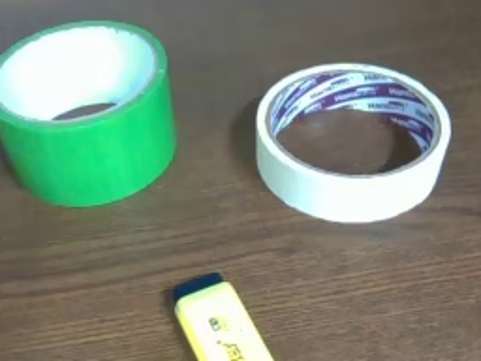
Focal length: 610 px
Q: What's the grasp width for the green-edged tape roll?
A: about 8.0 cm
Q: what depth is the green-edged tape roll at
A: about 28.1 cm
